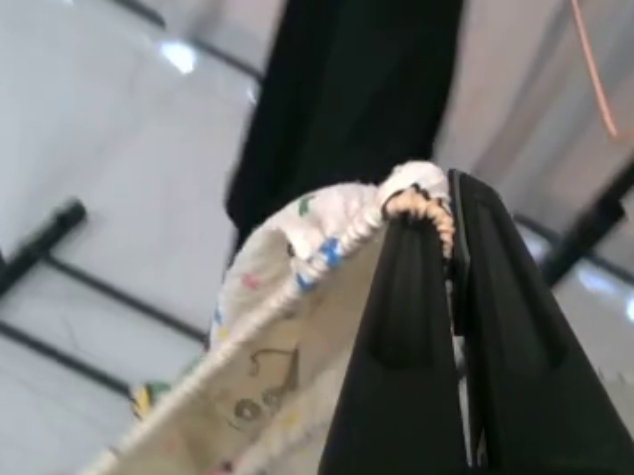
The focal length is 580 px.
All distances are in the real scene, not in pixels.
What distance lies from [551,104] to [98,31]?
1.131 metres

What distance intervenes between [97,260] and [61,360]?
0.667ft

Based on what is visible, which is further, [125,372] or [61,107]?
[61,107]

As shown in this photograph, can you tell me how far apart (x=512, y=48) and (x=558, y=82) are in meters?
0.128

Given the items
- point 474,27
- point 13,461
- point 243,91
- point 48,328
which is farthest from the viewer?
point 243,91

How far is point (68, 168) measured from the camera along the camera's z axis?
1.258 metres

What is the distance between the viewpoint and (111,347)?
1.060 m

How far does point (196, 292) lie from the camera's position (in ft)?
3.796

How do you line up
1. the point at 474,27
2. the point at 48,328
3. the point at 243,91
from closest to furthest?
1. the point at 48,328
2. the point at 474,27
3. the point at 243,91

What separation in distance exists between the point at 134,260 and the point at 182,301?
127mm

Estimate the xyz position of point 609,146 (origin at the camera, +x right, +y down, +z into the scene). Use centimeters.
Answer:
(66.3, -20.5, 123.1)

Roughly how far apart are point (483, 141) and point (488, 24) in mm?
267

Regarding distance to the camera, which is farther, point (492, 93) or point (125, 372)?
point (492, 93)

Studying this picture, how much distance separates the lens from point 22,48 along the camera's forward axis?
4.643ft

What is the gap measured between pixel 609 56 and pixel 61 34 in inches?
50.29

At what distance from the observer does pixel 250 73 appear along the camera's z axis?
5.042ft

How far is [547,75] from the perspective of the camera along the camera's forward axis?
116.8 cm

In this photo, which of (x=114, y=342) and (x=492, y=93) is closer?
(x=114, y=342)

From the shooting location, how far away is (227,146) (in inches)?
55.07

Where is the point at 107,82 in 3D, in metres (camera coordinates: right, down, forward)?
(-0.492, -0.370, 1.424)

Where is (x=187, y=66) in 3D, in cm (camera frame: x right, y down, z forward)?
(-33.1, -44.4, 152.7)

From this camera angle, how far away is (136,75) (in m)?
1.463

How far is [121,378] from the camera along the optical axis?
1034 mm
